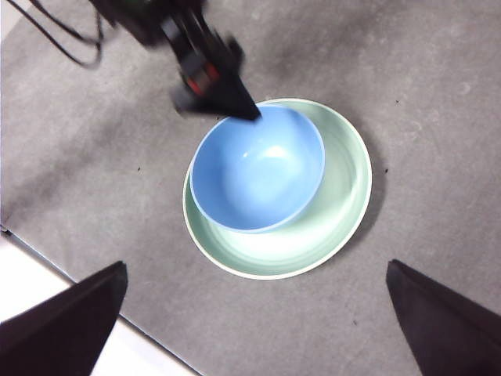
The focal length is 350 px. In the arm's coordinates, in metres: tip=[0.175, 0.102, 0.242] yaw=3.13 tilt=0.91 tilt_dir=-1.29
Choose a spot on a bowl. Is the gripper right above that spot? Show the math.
Bowl: pixel (258, 168)
Where the gripper would land: (345, 334)
Offset right in the image ~ -0.074 m
Offset up in the image ~ 0.173 m
Image right, in the arm's axes = (cos(yaw), sin(yaw)) = (cos(3.13), sin(3.13)) = (-1.000, 0.012)
Image up, in the arm's axes = (-sin(yaw), cos(yaw)) = (-0.012, -1.000)
Move = offset right * image right + offset up * image up = -0.074 * (-1.000, 0.012) + 0.173 * (-0.012, -1.000) = (0.072, -0.174) m
New position = tip + move = (0.175, 0.102) + (0.072, -0.174) = (0.247, -0.072) m
Length of the move = sqrt(0.072**2 + (-0.174)**2) = 0.188 m
Lined up (within 0.02 m)? 0.188 >= 0.02, so no
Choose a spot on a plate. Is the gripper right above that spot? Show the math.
Plate: pixel (341, 196)
Where the gripper would land: (345, 334)
Offset right in the image ~ 0.012 m
Offset up in the image ~ 0.128 m
Image right, in the arm's axes = (cos(yaw), sin(yaw)) = (cos(3.13), sin(3.13)) = (-1.000, 0.012)
Image up, in the arm's axes = (-sin(yaw), cos(yaw)) = (-0.012, -1.000)
Move = offset right * image right + offset up * image up = 0.012 * (-1.000, 0.012) + 0.128 * (-0.012, -1.000) = (-0.014, -0.128) m
New position = tip + move = (0.175, 0.102) + (-0.014, -0.128) = (0.161, -0.026) m
Length of the move = sqrt((-0.014)**2 + (-0.128)**2) = 0.129 m
Lined up (within 0.02 m)? 0.129 >= 0.02, so no
